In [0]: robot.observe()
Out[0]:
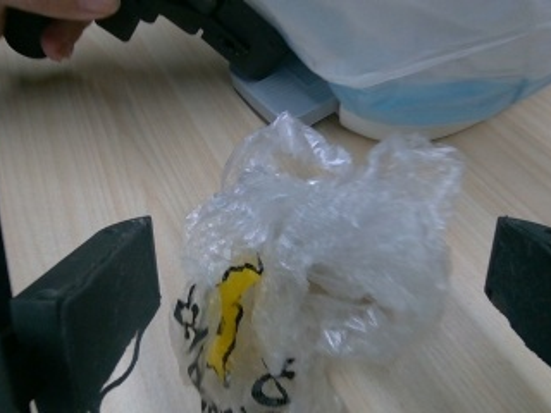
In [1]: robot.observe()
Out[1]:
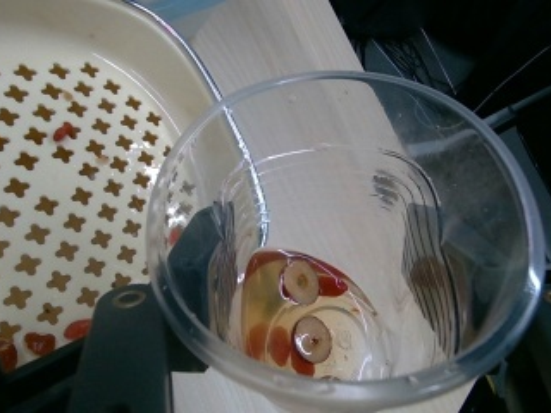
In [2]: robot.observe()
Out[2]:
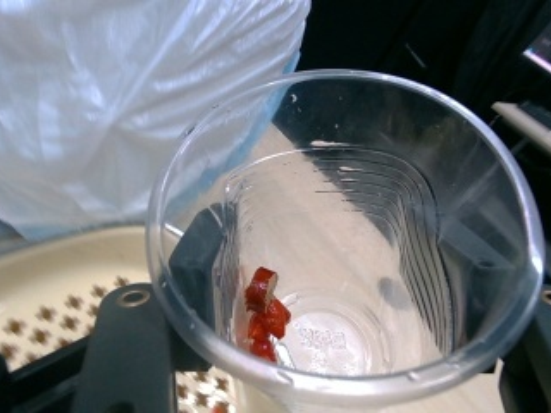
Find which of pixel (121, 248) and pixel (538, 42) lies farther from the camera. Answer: pixel (538, 42)
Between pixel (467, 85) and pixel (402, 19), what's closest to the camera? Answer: pixel (402, 19)
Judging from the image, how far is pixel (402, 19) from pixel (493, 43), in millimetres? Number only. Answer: 568
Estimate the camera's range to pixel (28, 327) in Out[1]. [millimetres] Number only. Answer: 126
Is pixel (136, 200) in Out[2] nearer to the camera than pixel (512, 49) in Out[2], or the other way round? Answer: pixel (136, 200) in Out[2]
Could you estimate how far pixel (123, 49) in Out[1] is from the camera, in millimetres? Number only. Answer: 172
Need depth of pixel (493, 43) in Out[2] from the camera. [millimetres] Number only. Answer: 1810
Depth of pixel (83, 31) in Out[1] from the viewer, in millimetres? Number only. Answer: 163
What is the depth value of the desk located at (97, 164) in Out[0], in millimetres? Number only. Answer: 198
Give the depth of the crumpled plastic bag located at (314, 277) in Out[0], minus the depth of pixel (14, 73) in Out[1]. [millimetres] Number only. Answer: -27
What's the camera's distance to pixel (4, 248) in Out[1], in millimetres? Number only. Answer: 129
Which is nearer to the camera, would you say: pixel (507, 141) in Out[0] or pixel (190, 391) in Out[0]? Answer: pixel (190, 391) in Out[0]
